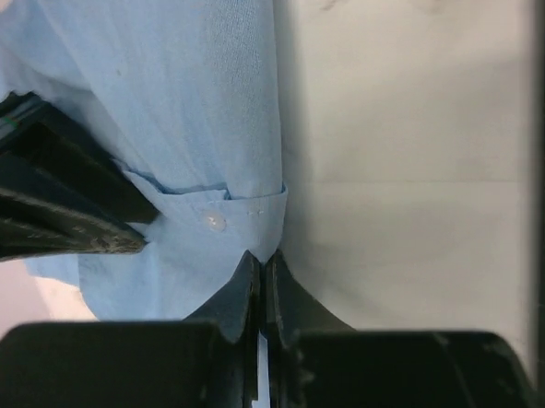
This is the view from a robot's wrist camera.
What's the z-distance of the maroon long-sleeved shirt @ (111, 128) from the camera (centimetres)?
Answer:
I can't tell, because I don't see any maroon long-sleeved shirt.
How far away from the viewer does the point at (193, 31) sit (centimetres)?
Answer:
Looks like 14.2 cm.
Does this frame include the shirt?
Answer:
yes
